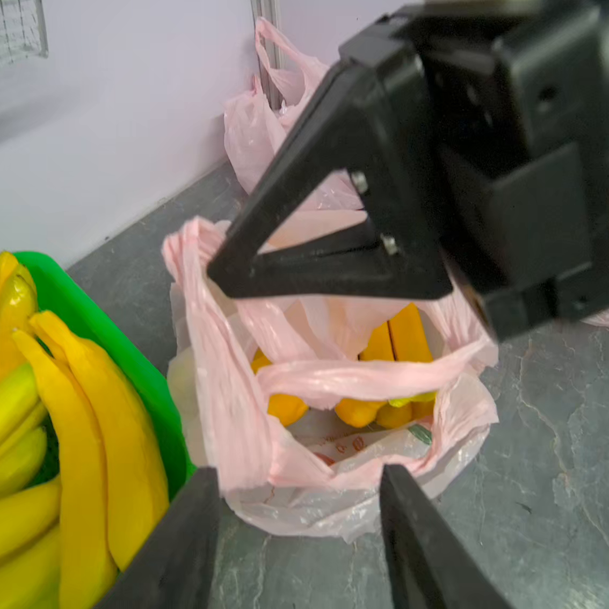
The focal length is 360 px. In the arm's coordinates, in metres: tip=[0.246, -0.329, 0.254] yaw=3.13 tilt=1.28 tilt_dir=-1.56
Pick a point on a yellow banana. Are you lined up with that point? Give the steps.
Yellow banana: at (88, 567)
Going straight down, the gripper lands: below the image
Offset right in the image ~ -0.116 m
Offset up in the image ~ 0.007 m
Image right, in the arm's axes = (cos(yaw), sin(yaw)) = (cos(3.13), sin(3.13)) = (-1.000, 0.012)
Image up, in the arm's axes = (-sin(yaw), cos(yaw)) = (-0.012, -1.000)
Move = offset right * image right + offset up * image up = -0.116 * (-1.000, 0.012) + 0.007 * (-0.012, -1.000) = (0.116, -0.008) m
Goal = tip + move = (0.246, -0.329) + (0.116, -0.008) = (0.362, -0.337) m
Length of the move = sqrt(0.116**2 + (-0.008)**2) = 0.116 m
Lined up (within 0.02 m)? 0.116 >= 0.02, so no
